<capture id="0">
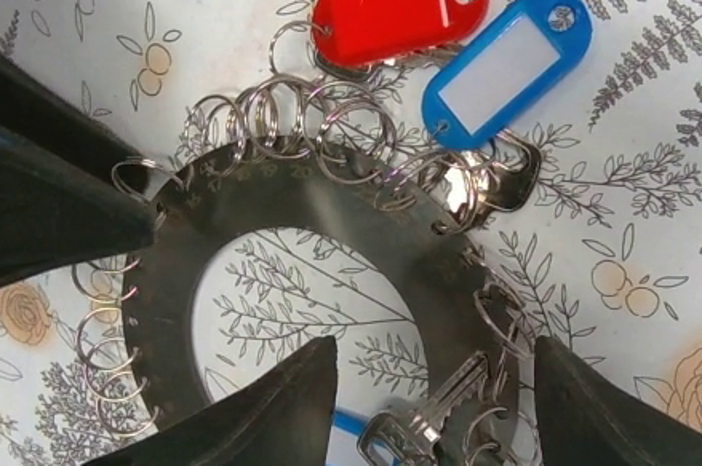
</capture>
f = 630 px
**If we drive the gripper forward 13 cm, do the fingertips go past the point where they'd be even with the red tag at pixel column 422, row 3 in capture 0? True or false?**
True.

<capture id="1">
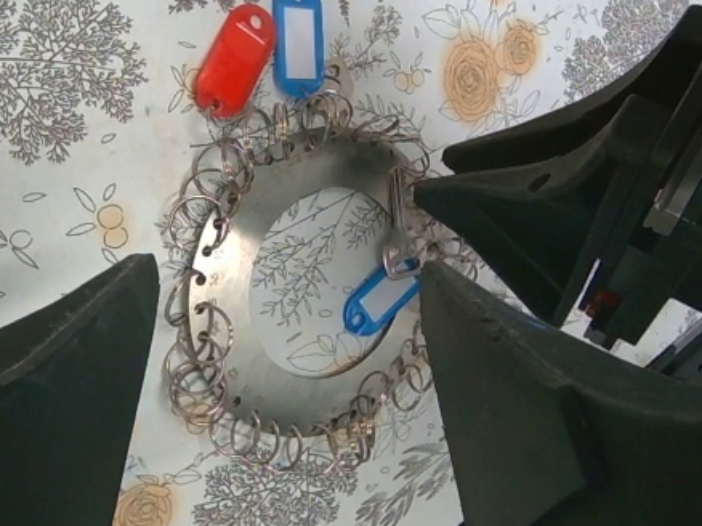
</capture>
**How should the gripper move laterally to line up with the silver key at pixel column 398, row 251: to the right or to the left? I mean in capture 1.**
Right.

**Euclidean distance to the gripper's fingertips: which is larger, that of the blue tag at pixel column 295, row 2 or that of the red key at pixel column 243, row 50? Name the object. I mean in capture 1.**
The blue tag.

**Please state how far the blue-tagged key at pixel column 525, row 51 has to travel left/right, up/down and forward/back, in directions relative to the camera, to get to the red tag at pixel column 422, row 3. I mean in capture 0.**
2.6 cm left, 1.3 cm up and 0.2 cm forward.

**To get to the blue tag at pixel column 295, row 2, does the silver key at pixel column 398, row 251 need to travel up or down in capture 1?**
Up.

